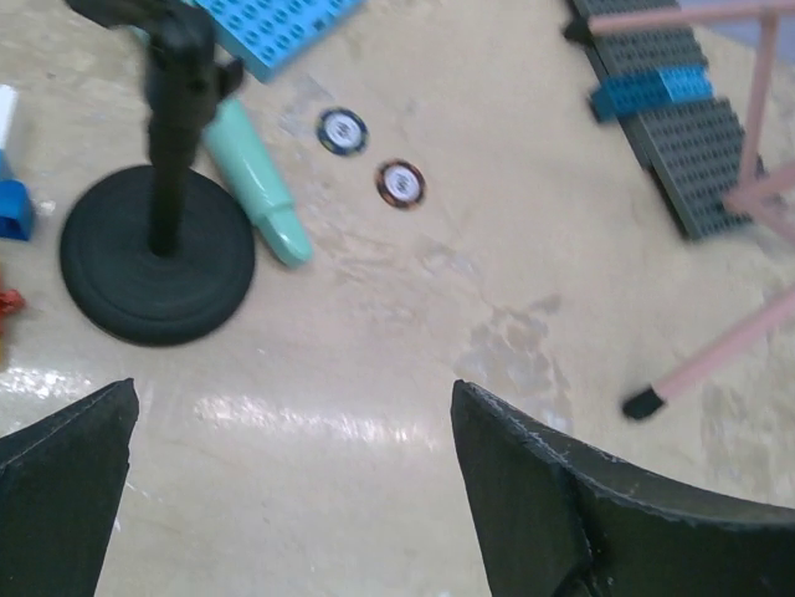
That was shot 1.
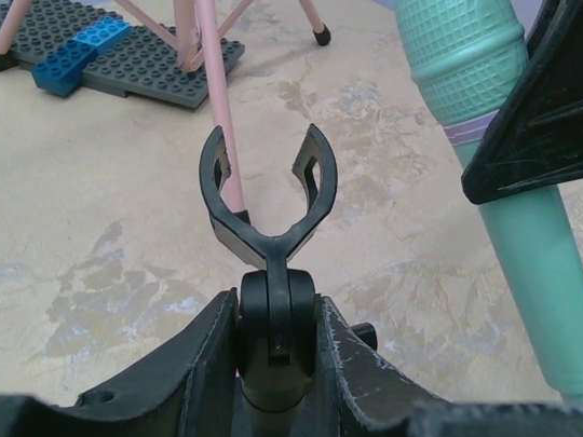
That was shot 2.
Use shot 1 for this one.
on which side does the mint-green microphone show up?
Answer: left
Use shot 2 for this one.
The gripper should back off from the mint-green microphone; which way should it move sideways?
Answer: left
